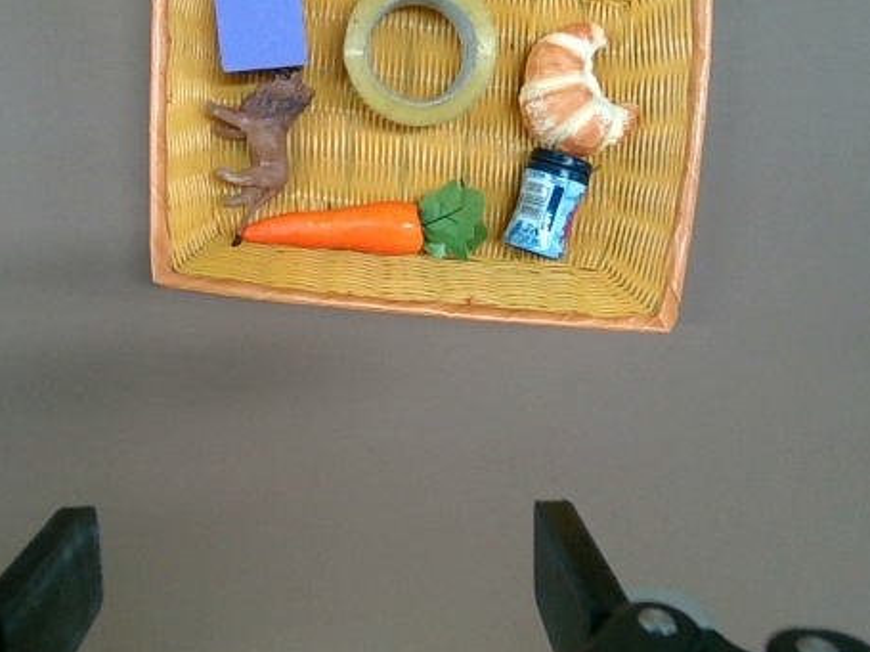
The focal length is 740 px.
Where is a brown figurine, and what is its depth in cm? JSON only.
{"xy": [262, 119], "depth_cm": 55.3}
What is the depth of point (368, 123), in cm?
58.5
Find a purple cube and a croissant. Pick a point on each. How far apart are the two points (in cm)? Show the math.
Purple cube: at (259, 12), depth ≈ 50.8 cm
Croissant: at (574, 119), depth ≈ 54.6 cm
Gap across the image ≈ 23.7 cm
Depth gap = 54.6 − 50.8 = 3.8 cm
Distance = √(gap across the image² + depth gap²) = √(23.7² + 3.8²) = 24.0 cm
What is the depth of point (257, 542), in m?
0.620
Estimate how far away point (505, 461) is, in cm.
62.1
